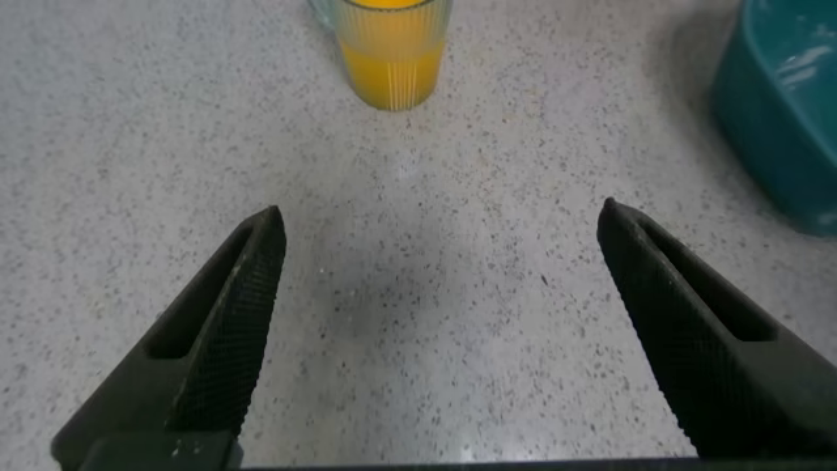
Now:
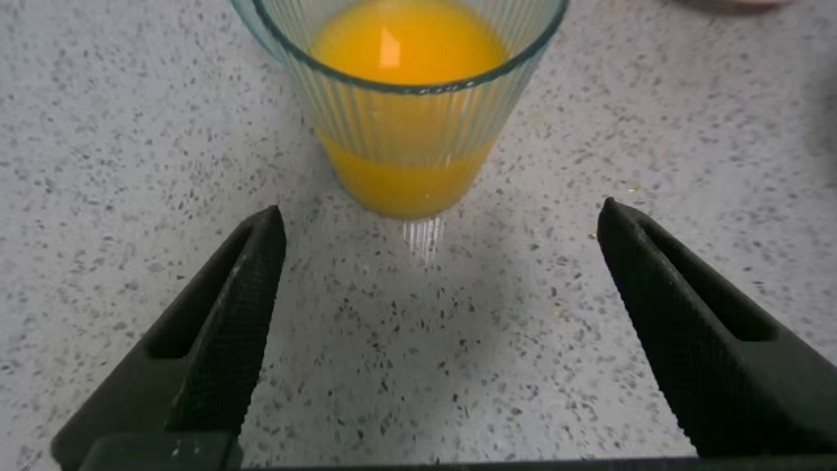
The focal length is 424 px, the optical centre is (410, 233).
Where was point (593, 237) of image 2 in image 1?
[504, 121]
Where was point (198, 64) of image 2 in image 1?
[264, 24]
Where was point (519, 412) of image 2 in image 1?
[455, 212]
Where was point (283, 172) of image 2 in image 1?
[318, 86]
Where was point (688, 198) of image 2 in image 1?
[565, 99]
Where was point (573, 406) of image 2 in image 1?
[486, 209]
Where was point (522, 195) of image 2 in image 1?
[462, 98]
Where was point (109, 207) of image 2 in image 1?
[216, 106]
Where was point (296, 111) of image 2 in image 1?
[325, 51]
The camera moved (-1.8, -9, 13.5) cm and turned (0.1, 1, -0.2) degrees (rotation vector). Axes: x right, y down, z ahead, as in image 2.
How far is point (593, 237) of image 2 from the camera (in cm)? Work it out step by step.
In image 1: (504, 121)
Lens distortion: small
Corrected for the turn = (504, 121) rotated by (-0.1, -1, 0.2) degrees = (497, 123)
Disparity in y = 123 - 237 = -114 px
Pixels from centre = 123 - 233 = -110 px
Depth = (focal length * move down - pixels from centre * move ahead) / disparity = (424 * (-9) - (-110) * 13.5) / (-114) = (-3816 - (-1485)) / (-114) = -2331 / (-114) = 20.4 cm
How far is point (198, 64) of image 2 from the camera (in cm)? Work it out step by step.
In image 1: (264, 24)
Lens distortion: small
Corrected for the turn = (264, 24) rotated by (-0.1, -1, 0.2) degrees = (257, 23)
Disparity in x = 257 - 198 = 59 px
Pixels from centre = 257 - 410 = -153 px
Depth = (focal length * move right - pixels from centre * move ahead) / disparity = (424 * (-1.8) - (-153) * 13.5) / 59 = (-763.2 - (-2065.5)) / 59 = 1302.3 / 59 = 22.1 cm
